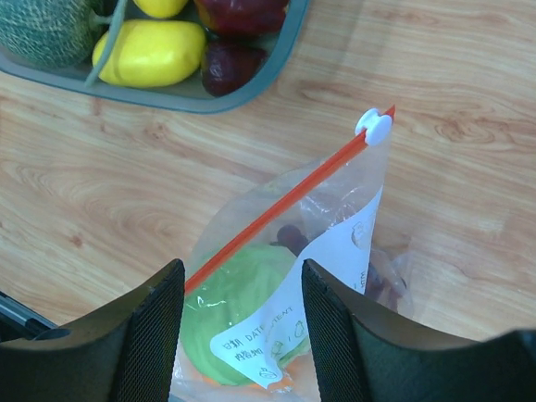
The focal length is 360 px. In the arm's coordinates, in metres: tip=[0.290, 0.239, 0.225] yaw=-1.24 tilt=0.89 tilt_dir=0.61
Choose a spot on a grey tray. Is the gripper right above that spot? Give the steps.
Grey tray: at (191, 88)
Going straight down, the gripper lands at: (278, 254)
Offset right in the picture ~ -0.122 m
Offset up in the picture ~ 0.151 m
Picture right, in the arm's axes = (cos(yaw), sin(yaw)) = (cos(-1.24), sin(-1.24)) = (0.325, -0.946)
Picture up, in the arm's axes = (-sin(yaw), cos(yaw)) = (0.946, 0.325)
Move = offset right * picture right + offset up * picture up = -0.122 * (0.325, -0.946) + 0.151 * (0.946, 0.325) = (0.103, 0.164) m
Goal = tip + move = (0.290, 0.239) + (0.103, 0.164) = (0.393, 0.403) m
Length of the move = sqrt(0.103**2 + 0.164**2) = 0.194 m
Lined up (within 0.02 m)? 0.194 >= 0.02, so no
